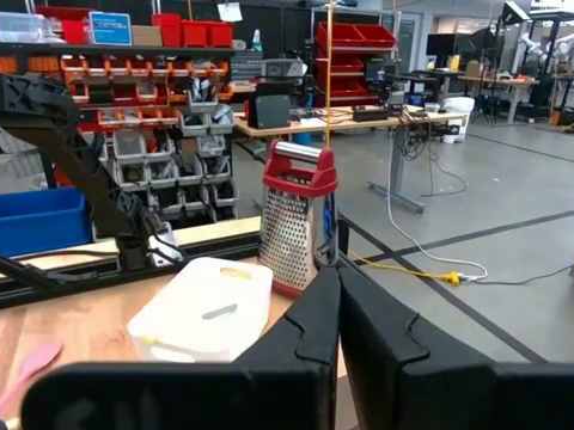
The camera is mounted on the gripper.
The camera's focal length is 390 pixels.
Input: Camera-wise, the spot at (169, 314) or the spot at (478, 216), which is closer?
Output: the spot at (169, 314)
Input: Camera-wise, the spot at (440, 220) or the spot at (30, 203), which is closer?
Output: the spot at (30, 203)
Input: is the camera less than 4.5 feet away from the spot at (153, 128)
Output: no
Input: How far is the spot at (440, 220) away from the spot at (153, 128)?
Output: 7.2 feet
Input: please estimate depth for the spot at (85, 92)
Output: 6.7 feet
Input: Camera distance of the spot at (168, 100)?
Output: 7.2 feet
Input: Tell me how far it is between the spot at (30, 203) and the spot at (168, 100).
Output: 3.2 feet
